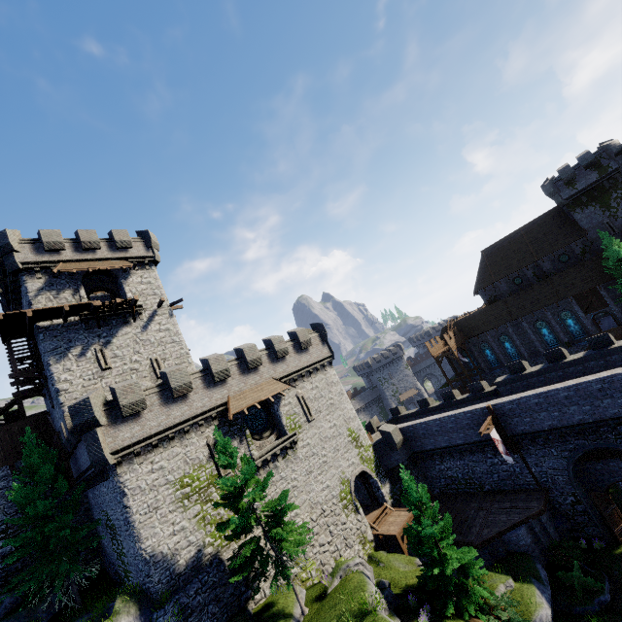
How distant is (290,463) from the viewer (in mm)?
23797

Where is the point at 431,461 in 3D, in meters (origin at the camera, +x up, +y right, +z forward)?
(-14.45, 11.55, 29.92)

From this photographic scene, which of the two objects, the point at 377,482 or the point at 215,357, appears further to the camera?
the point at 377,482

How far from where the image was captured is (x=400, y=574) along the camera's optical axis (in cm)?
2086

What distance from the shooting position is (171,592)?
1650 centimetres

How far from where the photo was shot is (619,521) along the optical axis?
70.5ft

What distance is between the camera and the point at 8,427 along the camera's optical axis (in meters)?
24.9

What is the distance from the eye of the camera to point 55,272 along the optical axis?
2398 cm

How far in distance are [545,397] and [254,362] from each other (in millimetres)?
21625

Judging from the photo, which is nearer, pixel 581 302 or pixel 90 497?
pixel 90 497

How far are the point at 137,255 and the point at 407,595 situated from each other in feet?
109

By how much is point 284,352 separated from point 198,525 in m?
13.4

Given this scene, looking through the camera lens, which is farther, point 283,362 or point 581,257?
point 581,257

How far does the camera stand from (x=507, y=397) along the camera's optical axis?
2467cm

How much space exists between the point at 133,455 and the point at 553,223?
5507 cm

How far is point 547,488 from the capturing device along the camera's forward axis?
2366cm

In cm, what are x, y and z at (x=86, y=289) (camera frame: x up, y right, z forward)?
(188, -1926, 2673)

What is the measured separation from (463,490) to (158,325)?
3136cm

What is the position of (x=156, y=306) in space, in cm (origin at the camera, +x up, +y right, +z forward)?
(40, -1422, 2870)

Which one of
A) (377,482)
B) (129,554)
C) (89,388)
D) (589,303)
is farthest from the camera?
(589,303)

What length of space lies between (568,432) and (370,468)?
15.3 metres

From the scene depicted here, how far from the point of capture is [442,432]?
28047mm

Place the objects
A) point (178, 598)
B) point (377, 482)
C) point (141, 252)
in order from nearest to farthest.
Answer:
point (178, 598)
point (377, 482)
point (141, 252)
